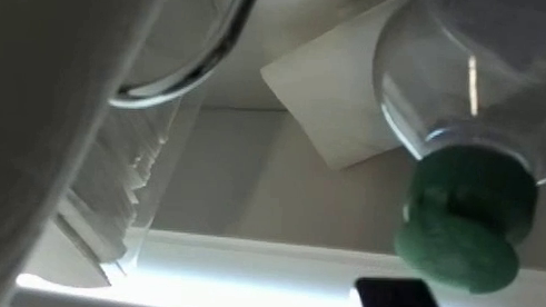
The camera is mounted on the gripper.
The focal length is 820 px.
<question>If this photo were printed on thin paper and viewed from the front, which side would the green lid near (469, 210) be on, right or left?</question>
<answer>Right</answer>
<question>Would nudging the camera leftward bring the green lid closer to the middle of the view?</question>
<answer>No</answer>
